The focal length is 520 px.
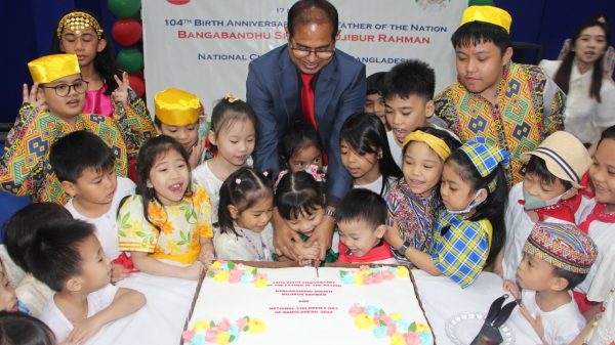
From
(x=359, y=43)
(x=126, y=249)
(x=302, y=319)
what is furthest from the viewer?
(x=359, y=43)

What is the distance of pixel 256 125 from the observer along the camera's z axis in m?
2.65

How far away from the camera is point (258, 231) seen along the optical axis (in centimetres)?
236

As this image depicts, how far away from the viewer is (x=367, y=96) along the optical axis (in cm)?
302

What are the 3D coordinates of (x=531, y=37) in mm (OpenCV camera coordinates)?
(2261, -1366, 5227)

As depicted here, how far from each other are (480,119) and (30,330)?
2143mm

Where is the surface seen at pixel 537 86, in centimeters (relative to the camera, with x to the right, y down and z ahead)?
(116, -44, 262)

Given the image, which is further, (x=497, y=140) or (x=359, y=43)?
(x=359, y=43)

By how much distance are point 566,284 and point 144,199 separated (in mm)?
1629

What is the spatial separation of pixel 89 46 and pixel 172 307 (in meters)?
1.89

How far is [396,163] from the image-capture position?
107 inches

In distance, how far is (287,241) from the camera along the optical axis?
230 centimetres

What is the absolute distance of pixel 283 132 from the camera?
9.21 ft

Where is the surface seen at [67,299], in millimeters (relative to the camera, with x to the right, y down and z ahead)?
(-819, 433, 1765)

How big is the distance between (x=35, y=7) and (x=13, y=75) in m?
0.77

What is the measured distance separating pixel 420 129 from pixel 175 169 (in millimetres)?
1080

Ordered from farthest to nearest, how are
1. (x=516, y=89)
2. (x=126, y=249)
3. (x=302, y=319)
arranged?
(x=516, y=89) → (x=126, y=249) → (x=302, y=319)

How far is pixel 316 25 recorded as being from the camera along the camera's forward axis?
2.32m

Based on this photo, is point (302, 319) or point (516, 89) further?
point (516, 89)

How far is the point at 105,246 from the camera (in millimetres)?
2227

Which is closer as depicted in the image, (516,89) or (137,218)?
(137,218)

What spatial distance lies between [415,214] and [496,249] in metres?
0.36

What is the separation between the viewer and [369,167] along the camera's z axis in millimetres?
2539
